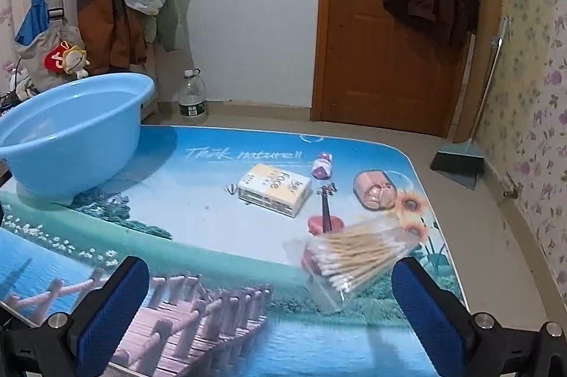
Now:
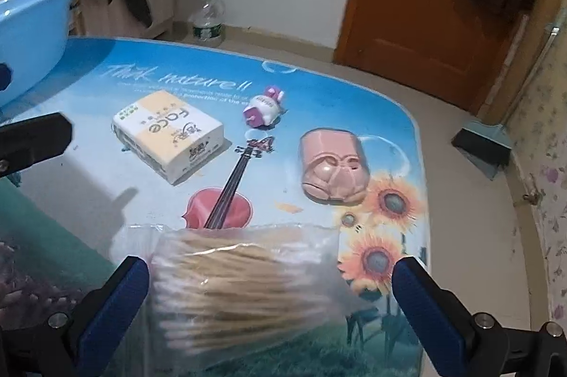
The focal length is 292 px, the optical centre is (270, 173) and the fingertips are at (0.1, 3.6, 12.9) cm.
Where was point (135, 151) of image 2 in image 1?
[259, 202]
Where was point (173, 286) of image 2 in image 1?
[332, 257]
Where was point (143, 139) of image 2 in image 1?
[271, 193]
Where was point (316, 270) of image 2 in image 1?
[393, 232]
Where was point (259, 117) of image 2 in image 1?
[324, 172]
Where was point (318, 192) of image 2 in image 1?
[374, 204]
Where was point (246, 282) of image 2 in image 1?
[364, 246]
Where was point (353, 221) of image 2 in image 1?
[394, 216]
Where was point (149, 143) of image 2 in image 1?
[276, 195]
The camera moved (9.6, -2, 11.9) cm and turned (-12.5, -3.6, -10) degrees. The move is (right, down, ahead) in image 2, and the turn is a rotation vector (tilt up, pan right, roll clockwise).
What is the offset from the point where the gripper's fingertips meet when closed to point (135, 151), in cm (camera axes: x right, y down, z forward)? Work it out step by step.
Same point in image 1: (259, 202)
Lens distortion: too large to triangulate
Depth ≈ 17.3 cm
Right of the camera ≈ -8.7 cm
Down from the camera ≈ -1.4 cm
From the fingertips = (right, down, depth) - fingertips = (-8.7, -1.4, 17.3) - (0.1, 3.6, 12.9) = (-8.8, -5.0, 4.4) cm
If I closed now, would that point be between the fingertips? no
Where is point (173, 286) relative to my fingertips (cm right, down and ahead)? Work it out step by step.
Same point in image 1: (332, 257)
Lens distortion: too large to triangulate
Depth ≈ 11.1 cm
Right of the camera ≈ -4.1 cm
Down from the camera ≈ 4.8 cm
From the fingertips = (right, down, depth) - fingertips = (-4.1, 4.8, 11.1) - (0.1, 3.6, 12.9) = (-4.2, 1.2, -1.8) cm
If I closed now, would that point be between the fingertips? maybe
